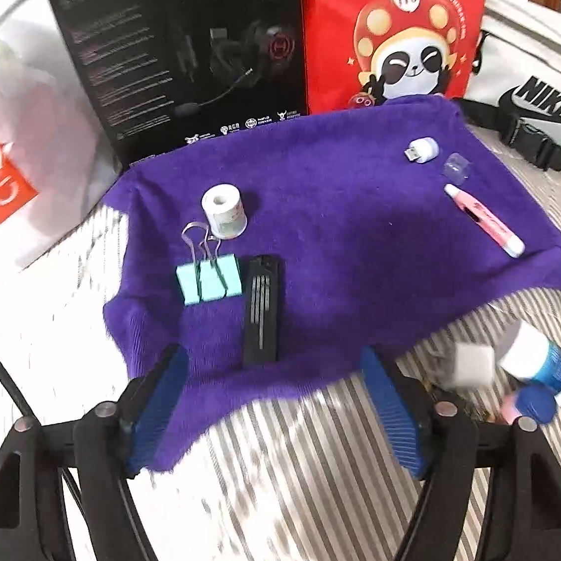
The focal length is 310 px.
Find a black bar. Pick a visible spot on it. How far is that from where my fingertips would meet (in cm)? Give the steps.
Where the fingertips would meet: pixel (274, 347), depth ≈ 13.1 cm
Black bar: pixel (262, 309), depth ≈ 19.1 cm
Ahead = object depth - fingertip depth = 19.1 - 13.1 = 6.0 cm
Right of the fingertips ≈ -0.8 cm
Down from the fingertips ≈ -0.9 cm
Total distance = √(ahead² + right² + down²) = √(6.0² + (-0.8)² + (-0.9)²) = 6.1 cm
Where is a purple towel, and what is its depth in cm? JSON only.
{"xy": [355, 232], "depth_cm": 22.8}
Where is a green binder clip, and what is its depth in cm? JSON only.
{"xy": [208, 279], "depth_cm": 20.4}
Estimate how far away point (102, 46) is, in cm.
17.1
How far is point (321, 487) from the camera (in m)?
0.145
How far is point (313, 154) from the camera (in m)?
0.273
